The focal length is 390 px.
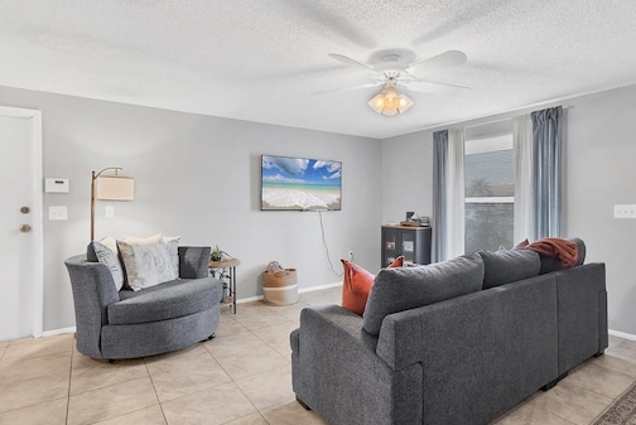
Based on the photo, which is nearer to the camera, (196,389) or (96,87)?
(196,389)

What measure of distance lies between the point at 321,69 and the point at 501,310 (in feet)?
7.34

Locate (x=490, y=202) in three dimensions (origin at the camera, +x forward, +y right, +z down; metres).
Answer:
(4.67, 2.12, -0.12)

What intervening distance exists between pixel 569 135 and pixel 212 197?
155 inches

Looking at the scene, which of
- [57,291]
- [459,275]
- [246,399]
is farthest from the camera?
[57,291]

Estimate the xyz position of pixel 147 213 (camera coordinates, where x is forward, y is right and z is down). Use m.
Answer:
(4.36, -1.81, 0.02)

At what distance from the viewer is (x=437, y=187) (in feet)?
16.9

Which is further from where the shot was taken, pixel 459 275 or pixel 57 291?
pixel 57 291

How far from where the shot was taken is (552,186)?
385cm

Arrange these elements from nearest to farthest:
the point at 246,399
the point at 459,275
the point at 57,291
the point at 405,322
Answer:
1. the point at 405,322
2. the point at 459,275
3. the point at 246,399
4. the point at 57,291

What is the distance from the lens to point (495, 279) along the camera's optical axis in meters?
2.31

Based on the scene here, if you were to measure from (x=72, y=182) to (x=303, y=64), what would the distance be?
259 cm

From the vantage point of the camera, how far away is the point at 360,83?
11.7 feet

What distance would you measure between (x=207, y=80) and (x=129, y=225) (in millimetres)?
1811

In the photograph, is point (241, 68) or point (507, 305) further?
point (241, 68)

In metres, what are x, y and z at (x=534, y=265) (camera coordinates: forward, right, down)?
(2.54, 1.46, 0.36)

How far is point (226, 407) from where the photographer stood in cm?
249

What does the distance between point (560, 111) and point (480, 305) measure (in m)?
2.82

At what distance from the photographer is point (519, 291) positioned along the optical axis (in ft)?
7.47

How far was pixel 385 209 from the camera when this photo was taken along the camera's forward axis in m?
6.16

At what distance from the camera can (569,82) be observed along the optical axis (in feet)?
10.9

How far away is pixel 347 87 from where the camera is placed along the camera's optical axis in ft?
11.3

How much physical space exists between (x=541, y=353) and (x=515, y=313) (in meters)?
0.45
